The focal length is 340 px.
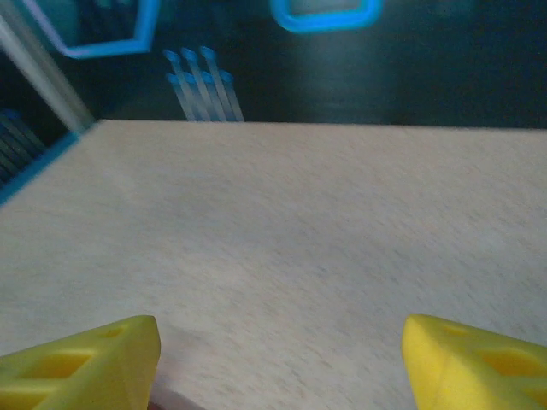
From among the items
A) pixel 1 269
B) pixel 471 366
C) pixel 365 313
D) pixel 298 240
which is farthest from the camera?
pixel 1 269

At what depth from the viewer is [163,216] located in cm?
46.7

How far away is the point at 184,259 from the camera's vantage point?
0.40 m

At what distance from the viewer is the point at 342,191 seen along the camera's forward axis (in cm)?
41.6

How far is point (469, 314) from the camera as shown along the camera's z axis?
0.28m

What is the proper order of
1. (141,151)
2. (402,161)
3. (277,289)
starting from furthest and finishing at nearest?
(141,151) > (402,161) > (277,289)

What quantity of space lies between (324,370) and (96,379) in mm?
250

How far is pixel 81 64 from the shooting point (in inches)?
25.67

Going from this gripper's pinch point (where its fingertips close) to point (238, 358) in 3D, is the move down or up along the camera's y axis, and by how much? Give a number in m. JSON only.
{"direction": "down", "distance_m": 0.102}

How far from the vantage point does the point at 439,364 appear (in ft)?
0.24

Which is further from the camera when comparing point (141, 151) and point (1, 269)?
point (141, 151)

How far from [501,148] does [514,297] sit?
0.20m

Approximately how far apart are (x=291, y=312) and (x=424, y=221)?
171 mm

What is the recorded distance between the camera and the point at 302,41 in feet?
1.46

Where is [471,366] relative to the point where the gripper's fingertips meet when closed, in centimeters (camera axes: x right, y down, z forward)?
(3.6, -0.4, -3.0)

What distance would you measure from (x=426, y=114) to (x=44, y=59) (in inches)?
28.70

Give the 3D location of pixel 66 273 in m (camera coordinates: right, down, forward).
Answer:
(-0.274, 0.086, 0.436)

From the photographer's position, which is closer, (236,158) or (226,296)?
(226,296)

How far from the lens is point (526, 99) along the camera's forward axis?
387mm

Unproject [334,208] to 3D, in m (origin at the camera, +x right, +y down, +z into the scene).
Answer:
(0.071, 0.000, 0.400)

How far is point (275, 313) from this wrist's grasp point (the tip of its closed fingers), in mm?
242

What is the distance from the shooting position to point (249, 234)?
0.41 m

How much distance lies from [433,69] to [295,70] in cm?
18.3

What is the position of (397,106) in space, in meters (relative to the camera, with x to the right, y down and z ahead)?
(0.168, -0.140, 0.458)

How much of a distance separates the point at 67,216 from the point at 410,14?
1.816 feet

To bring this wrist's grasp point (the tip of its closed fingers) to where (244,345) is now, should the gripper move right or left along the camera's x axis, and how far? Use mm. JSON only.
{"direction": "left", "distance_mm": 30}

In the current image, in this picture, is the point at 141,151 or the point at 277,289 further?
the point at 141,151
